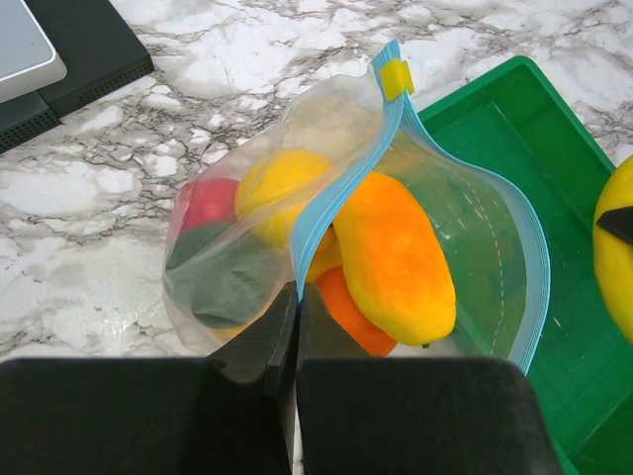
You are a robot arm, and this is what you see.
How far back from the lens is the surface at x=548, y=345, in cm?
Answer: 39.5
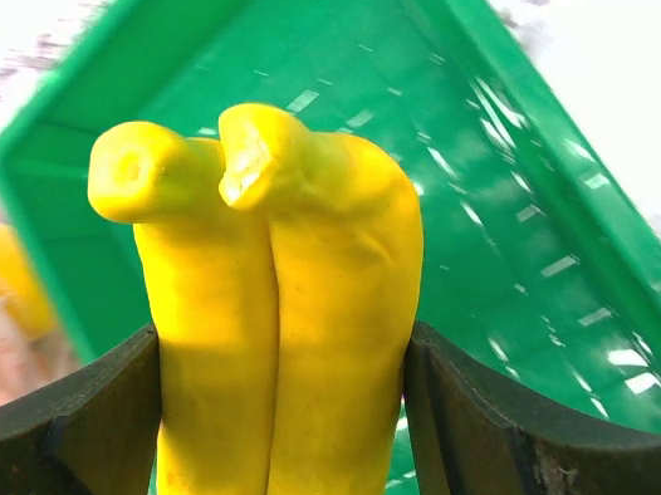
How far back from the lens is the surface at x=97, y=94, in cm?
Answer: 26.5
